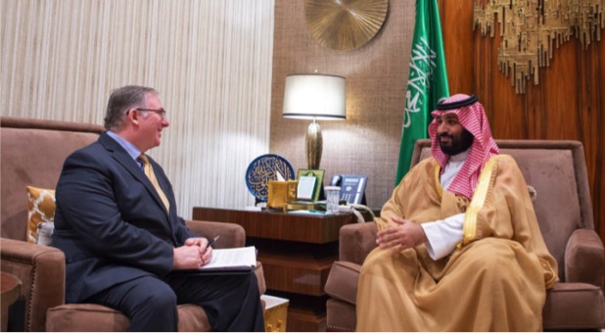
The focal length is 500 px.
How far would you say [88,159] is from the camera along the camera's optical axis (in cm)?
161

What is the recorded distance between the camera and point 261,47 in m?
3.73

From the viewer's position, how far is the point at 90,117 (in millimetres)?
2504

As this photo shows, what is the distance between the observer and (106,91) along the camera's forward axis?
101 inches

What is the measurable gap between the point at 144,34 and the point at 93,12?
32cm

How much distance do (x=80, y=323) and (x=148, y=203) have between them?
44 centimetres

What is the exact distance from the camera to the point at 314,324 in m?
2.67

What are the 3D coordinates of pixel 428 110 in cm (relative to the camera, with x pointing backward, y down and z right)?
(-304, -34, 76)

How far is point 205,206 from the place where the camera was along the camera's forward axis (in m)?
3.25

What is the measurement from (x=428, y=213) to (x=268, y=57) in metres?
2.10

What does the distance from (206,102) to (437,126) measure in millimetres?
1553

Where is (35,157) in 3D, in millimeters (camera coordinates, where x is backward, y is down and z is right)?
(-1938, -36, -1029)

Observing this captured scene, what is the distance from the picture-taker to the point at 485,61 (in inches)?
121

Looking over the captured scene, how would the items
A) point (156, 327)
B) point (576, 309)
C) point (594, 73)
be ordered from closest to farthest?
point (156, 327)
point (576, 309)
point (594, 73)

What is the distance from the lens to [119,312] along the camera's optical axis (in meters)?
1.45

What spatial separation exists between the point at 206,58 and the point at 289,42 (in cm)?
79

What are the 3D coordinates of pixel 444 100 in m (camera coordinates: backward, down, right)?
(-2.28, -0.30, 0.65)

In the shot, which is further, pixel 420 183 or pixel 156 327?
pixel 420 183

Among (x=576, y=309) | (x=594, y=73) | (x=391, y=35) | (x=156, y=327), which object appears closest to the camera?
(x=156, y=327)

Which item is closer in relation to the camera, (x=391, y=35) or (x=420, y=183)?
(x=420, y=183)

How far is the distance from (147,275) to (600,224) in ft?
8.10

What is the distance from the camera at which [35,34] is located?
2.26m

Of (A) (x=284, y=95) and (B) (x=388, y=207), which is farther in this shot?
(A) (x=284, y=95)
